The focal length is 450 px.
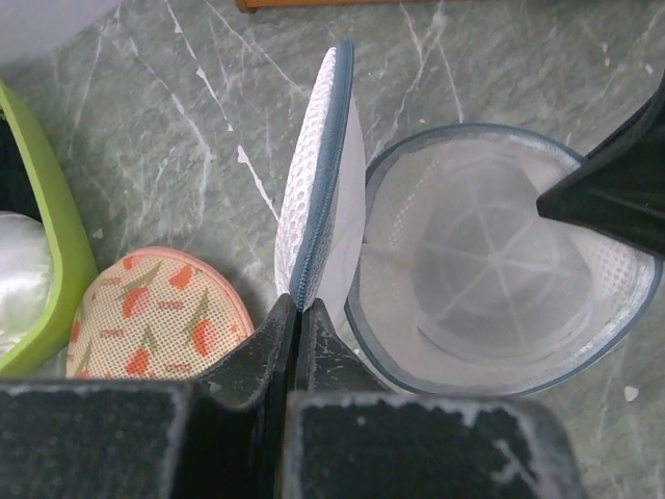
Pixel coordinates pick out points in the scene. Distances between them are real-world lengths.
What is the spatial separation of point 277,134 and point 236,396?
403mm

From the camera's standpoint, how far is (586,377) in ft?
1.094

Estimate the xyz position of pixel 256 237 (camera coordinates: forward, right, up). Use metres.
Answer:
(0.427, -0.073, 0.011)

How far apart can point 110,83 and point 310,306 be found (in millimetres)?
511

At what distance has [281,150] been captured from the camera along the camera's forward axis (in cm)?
44.2

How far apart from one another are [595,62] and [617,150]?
0.251 meters

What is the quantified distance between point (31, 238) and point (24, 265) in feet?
0.093

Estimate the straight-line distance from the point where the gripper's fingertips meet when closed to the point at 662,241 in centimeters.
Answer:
16.9

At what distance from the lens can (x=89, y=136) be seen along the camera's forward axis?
0.508m

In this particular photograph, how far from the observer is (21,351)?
36.8 centimetres

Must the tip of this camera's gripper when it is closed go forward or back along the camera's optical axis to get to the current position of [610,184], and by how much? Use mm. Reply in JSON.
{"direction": "forward", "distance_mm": 61}

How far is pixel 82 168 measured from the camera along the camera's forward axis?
499 mm

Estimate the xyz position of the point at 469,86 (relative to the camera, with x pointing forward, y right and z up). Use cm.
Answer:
(41.1, 12.5, 14.8)

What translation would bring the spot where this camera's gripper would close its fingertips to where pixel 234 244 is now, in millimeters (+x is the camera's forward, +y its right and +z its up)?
(281, -86, 23)

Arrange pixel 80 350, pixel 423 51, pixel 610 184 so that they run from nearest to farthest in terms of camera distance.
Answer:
1. pixel 610 184
2. pixel 80 350
3. pixel 423 51

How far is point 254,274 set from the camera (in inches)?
16.45

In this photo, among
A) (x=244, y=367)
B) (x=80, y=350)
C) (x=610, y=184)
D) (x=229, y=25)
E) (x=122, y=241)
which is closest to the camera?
(x=244, y=367)

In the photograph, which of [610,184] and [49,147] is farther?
[49,147]

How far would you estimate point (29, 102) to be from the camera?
54.7 cm

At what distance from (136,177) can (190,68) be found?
13.7cm

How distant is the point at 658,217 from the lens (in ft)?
0.667

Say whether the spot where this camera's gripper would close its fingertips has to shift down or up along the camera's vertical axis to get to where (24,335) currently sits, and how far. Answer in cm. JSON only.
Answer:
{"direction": "down", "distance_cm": 5.8}

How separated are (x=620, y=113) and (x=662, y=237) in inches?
8.61

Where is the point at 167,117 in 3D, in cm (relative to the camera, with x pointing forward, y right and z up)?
(48.7, -18.1, 14.4)

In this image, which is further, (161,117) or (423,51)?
(161,117)

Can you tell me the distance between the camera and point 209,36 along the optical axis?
500 millimetres
